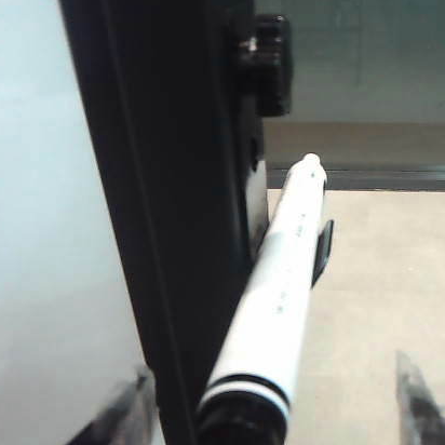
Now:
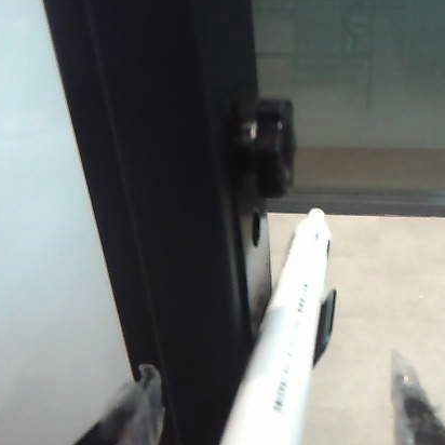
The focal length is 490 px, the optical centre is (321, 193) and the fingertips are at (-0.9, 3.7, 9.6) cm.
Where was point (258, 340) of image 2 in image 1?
[258, 260]
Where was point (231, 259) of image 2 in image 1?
[231, 181]
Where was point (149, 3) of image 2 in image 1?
out of view
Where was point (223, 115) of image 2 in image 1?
[222, 29]
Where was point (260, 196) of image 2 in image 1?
[259, 116]
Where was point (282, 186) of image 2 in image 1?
[281, 105]
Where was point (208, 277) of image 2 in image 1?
[209, 197]
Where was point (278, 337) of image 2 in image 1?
[277, 256]
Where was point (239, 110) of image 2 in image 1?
[237, 31]
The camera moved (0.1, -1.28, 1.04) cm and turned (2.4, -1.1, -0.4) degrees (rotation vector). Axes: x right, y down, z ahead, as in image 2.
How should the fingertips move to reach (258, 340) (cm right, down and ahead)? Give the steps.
Same point in image 1: (258, 260)
Lens distortion: small
Without the rotation = (258, 260) rotated by (-2.4, 1.1, 0.4) degrees = (267, 280)
Shift in y = 280 - 340 = -60 px
Pixels from centre = 280 - 193 = 87 px
Depth = (focal length · move down - pixels from centre · move ahead) / shift = (490 · (-1.28) - 87 · 1.04) / (-60) = (-627.2 - 90.48) / (-60) = -717.68 / (-60) = 12.0 cm
Right of the camera = (x - centre x) · depth / focal length = (258 - 321) · 12.0 / 490 = -1.5 cm
Down from the camera = (y - centre y) · depth / focal length = (340 - 193) · 12.0 / 490 = 3.6 cm
Offset = (right, down, depth) - fingertips = (-1.5, 3.6, 12.0) - (-0.9, 3.7, 9.6) = (-0.6, -0.1, 2.4) cm
Between the fingers? no
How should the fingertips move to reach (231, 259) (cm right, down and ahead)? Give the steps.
Same point in image 1: (231, 181)
Lens distortion: small
Without the rotation = (231, 181) rotated by (-2.4, 1.1, 0.4) degrees = (241, 201)
Shift in y = 201 - 259 = -58 px
Pixels from centre = 201 - 193 = 8 px
Depth = (focal length · move down - pixels from centre · move ahead) / shift = (490 · (-1.28) - 8 · 1.04) / (-58) = (-627.2 - 8.32) / (-58) = -635.52 / (-58) = 11.0 cm
Right of the camera = (x - centre x) · depth / focal length = (231 - 321) · 11.0 / 490 = -2.0 cm
Down from the camera = (y - centre y) · depth / focal length = (259 - 193) · 11.0 / 490 = 1.5 cm
Offset = (right, down, depth) - fingertips = (-2.0, 1.5, 11.0) - (-0.9, 3.7, 9.6) = (-1.1, -2.2, 1.4) cm
Between the fingers? no
